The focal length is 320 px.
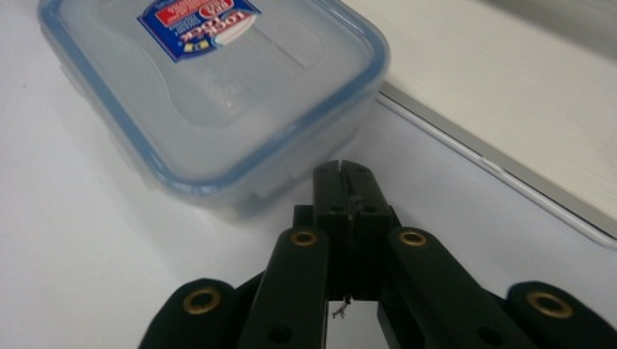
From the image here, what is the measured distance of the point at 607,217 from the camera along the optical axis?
0.386ft

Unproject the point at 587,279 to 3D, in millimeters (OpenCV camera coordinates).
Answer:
(108, 41, 122)

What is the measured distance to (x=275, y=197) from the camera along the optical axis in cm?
14.0

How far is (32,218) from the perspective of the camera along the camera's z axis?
0.138m

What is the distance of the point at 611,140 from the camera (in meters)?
0.130

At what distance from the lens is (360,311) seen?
0.118m

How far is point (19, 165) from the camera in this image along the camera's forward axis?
0.150m

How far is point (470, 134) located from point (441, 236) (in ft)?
0.149

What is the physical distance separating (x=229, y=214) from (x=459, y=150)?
10.8 centimetres

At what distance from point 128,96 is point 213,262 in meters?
0.070

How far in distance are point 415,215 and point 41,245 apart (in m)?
0.160

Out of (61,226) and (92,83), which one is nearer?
(92,83)

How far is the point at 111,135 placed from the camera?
0.156 meters

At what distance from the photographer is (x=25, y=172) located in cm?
14.8

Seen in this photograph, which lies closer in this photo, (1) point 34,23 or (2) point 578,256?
(2) point 578,256

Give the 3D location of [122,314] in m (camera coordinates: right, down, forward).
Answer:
(-0.071, 0.054, 0.121)

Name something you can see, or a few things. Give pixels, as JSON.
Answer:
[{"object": "box", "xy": [210, 87]}]
